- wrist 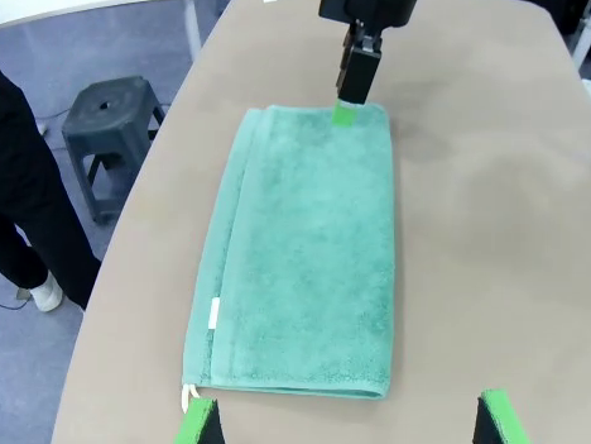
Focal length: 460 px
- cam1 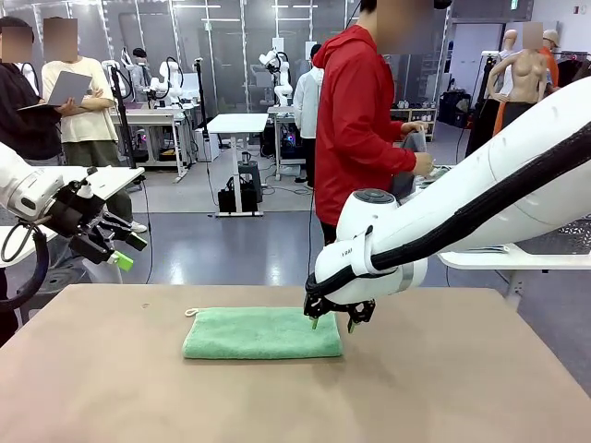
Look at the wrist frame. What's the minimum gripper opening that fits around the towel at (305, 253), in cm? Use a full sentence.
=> To fit around the towel at (305, 253), the fingers should spread 18.9 cm.
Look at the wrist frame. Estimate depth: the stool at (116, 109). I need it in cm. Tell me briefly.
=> The scene depth at the stool at (116, 109) is 120.1 cm.
